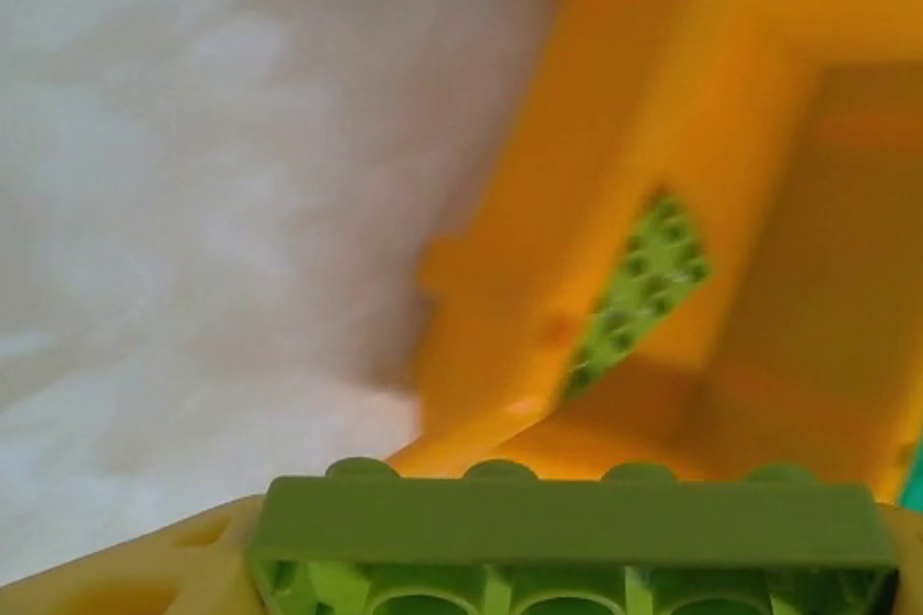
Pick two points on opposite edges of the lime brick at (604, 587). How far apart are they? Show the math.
Real size ≈ 6.0 cm
Endpoints: (252, 581), (895, 592)
Apparent size = √((895 - 252)² + (592 - 581)²) = 643 px
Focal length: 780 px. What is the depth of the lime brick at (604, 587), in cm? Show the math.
Distance = focal length × real size / apparent size = 780 × 6.0 / 643 = 7.3 cm
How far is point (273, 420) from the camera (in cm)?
20.2
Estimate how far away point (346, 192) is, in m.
0.200
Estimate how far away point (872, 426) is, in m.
0.207
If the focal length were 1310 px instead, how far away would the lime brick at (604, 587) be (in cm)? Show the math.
Distance = focal length × real size / apparent size = 1310 × 6.0 / 643 = 12.2 cm
